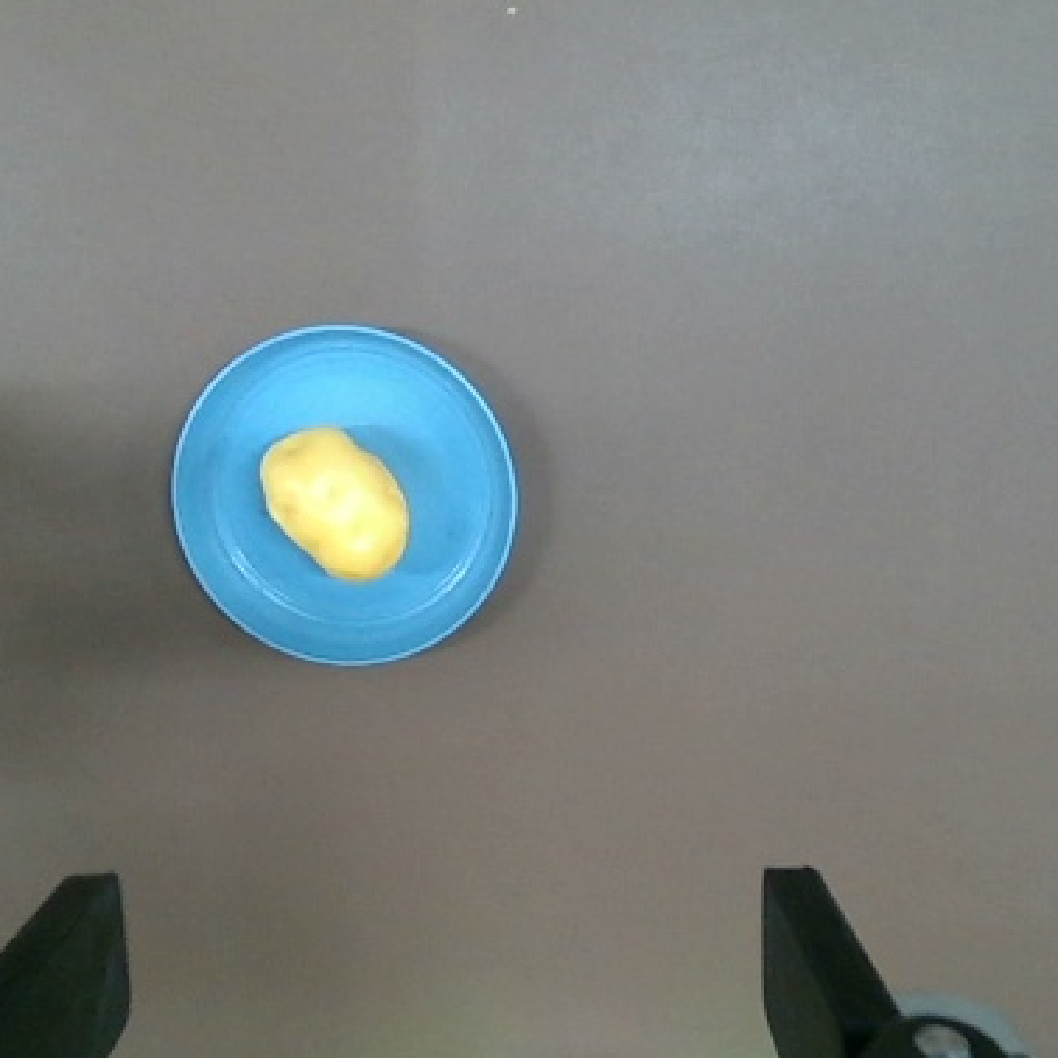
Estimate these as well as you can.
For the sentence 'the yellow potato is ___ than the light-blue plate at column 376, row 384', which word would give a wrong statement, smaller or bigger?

Bigger.

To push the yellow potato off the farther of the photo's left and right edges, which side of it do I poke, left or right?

Left.

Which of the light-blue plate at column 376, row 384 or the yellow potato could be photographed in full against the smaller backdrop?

The yellow potato.

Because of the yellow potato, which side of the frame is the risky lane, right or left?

Left.

